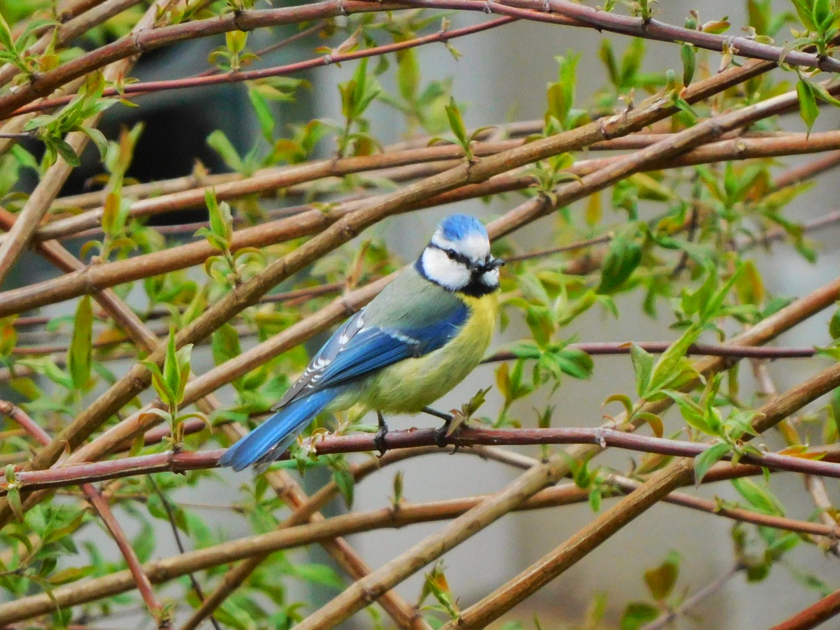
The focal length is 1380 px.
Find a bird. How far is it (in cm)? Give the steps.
Location: (396, 345)
Endpoints: (234, 468), (499, 259)
Size in the image = √((499 − 234)² + (468 − 259)²) = 337 px
True size ≈ 11.0 cm
Depth = focal length × true size / size in the image = 1380 × 11.0 / 337 = 45.0 cm
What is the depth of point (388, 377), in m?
0.447
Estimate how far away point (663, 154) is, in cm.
39.8
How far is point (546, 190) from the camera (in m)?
0.408
